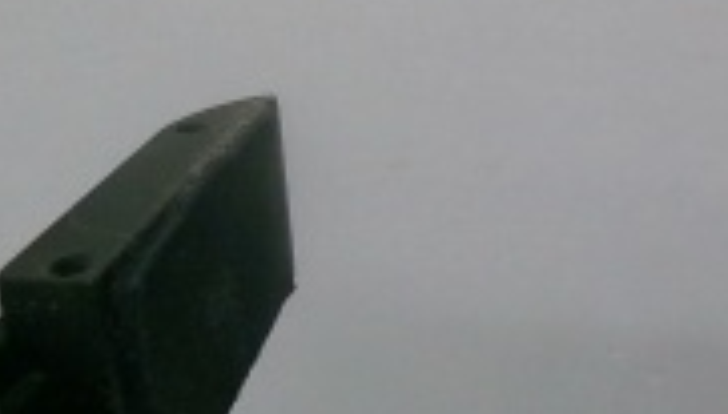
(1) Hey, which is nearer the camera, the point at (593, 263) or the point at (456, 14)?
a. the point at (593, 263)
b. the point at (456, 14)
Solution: a
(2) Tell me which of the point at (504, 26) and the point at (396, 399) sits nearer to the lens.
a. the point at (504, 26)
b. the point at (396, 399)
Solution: b
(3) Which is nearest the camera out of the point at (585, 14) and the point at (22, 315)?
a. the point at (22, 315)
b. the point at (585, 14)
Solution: a
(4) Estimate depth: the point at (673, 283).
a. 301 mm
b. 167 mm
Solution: b
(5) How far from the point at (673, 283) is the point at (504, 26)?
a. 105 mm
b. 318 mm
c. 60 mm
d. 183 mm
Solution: a
